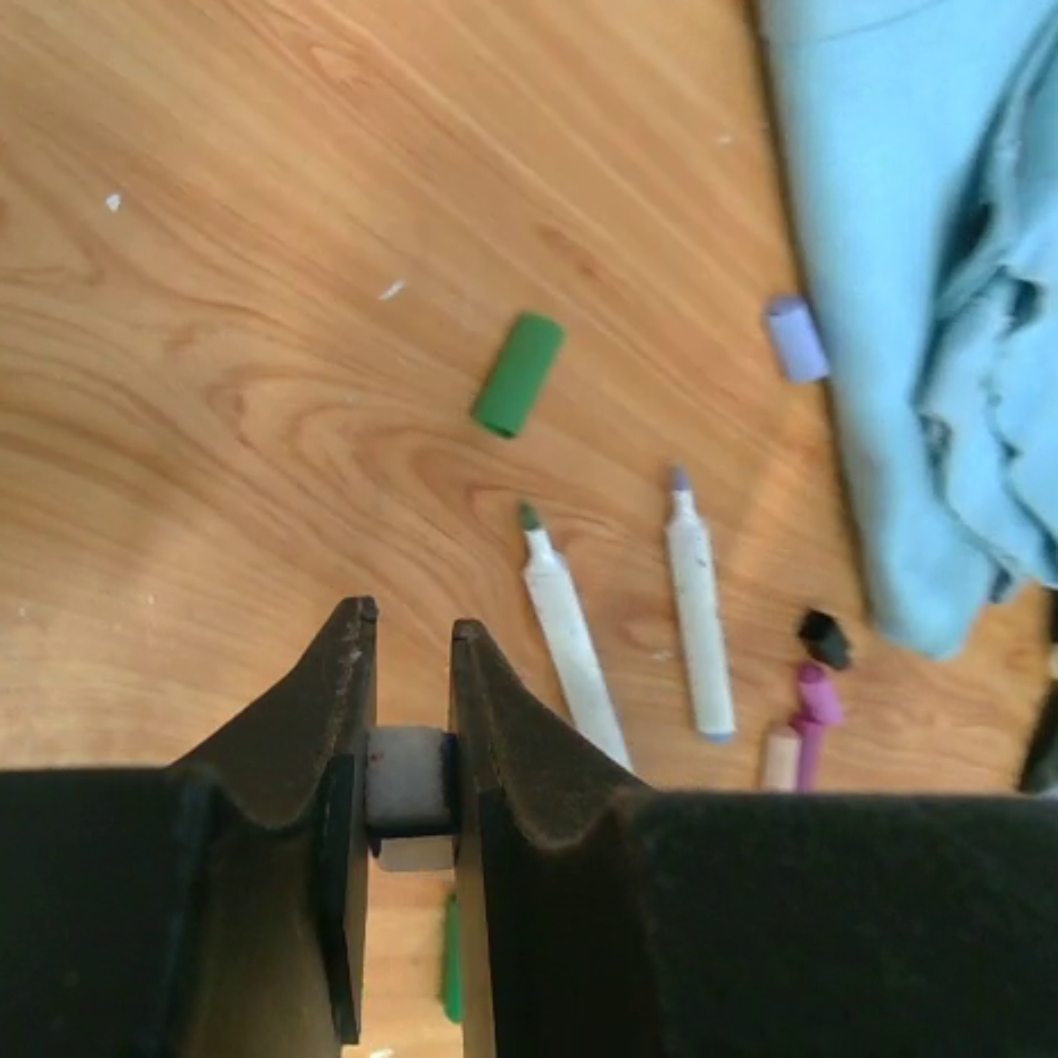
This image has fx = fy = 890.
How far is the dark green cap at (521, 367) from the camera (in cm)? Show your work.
Real span ≈ 3.1 cm
Opposite edges: (492, 429), (545, 319)
Span in the image = √((545 − 492)² + (429 − 319)²) = 122 px
Depth = focal length × real span ÷ span in the image = 890 × 3.1 ÷ 122 = 22.6 cm
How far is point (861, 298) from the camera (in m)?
0.284
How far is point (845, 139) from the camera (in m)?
0.256
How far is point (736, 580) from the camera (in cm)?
31.9
